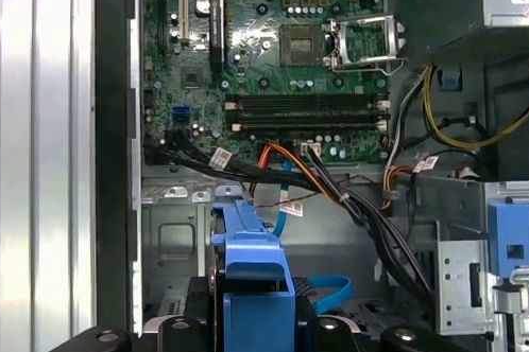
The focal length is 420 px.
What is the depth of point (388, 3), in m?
0.431
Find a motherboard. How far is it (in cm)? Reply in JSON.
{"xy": [268, 24], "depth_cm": 42.5}
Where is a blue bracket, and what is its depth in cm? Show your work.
Pixel: (258, 318)
Endpoints: (223, 296), (293, 289)
Span in pixels = sqrt((293 - 223)^2 + (296 - 289)^2) = 70 px
True span: about 2.0 cm
Depth = focal length * true span / span in pixels = 420 * 2.0 / 70 = 12.0 cm
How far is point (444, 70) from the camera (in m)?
0.434
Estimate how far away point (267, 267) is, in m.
0.123
